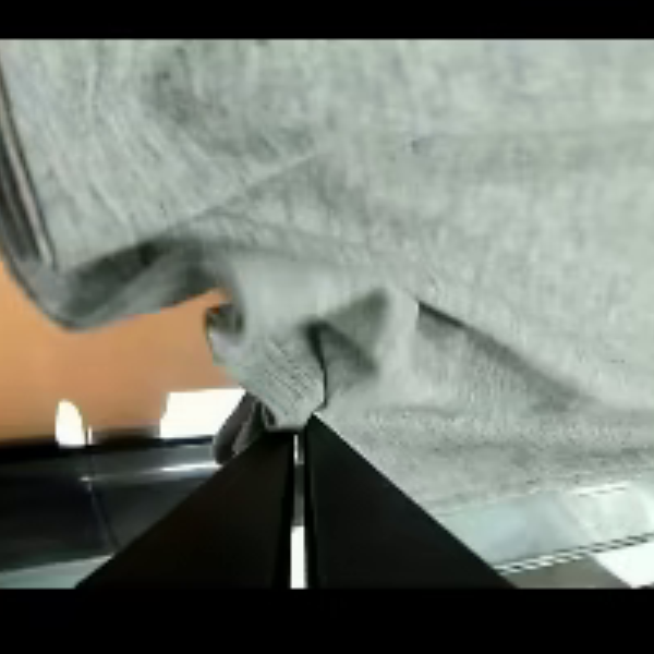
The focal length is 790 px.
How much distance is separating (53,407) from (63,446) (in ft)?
0.044

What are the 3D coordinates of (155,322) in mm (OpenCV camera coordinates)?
(-43, -1, 193)

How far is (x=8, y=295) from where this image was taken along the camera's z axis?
17.4 centimetres

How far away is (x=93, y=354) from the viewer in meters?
0.193

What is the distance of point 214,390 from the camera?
0.698ft

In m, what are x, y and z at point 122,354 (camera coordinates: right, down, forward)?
(-0.052, 0.007, 0.197)

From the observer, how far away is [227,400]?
0.710 ft

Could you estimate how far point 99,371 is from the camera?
19.7 centimetres

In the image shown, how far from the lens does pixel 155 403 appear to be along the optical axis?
8.24 inches

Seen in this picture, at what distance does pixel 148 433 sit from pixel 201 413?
1.5 cm

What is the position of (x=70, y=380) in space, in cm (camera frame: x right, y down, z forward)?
(-6.4, 1.4, 19.5)

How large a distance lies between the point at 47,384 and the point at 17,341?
15mm

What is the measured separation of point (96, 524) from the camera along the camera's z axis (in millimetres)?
220

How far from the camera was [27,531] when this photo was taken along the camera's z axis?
21.1cm

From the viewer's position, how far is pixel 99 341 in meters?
0.191
